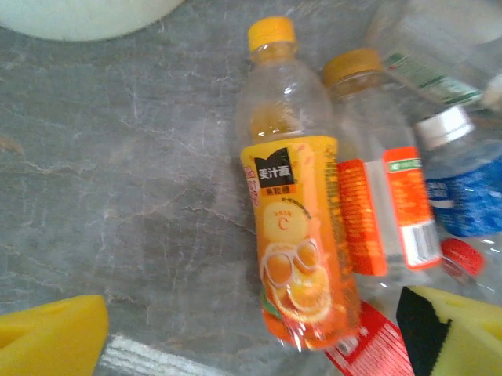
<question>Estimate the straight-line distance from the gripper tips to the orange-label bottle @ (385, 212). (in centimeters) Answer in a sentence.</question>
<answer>The distance from the fingertips to the orange-label bottle @ (385, 212) is 12.8 centimeters.</answer>
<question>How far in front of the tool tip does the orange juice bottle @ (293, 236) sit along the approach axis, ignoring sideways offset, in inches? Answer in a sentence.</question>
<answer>Measured along the approach axis, the fingertips are short of the orange juice bottle @ (293, 236) by 3.1 inches.</answer>
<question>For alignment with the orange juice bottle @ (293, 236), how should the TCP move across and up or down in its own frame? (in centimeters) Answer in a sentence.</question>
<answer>The alignment correction needed for the orange juice bottle @ (293, 236) in gripper coordinates is 2.4 centimeters to the right and 3.0 centimeters down.</answer>
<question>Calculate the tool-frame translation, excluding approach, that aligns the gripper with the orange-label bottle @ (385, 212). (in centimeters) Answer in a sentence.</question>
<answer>The alignment correction needed for the orange-label bottle @ (385, 212) in the end effector's frame is 8.2 centimeters to the right and 2.3 centimeters down.</answer>
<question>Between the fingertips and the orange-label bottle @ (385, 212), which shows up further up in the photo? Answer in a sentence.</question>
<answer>The orange-label bottle @ (385, 212) is further up in the photo.</answer>
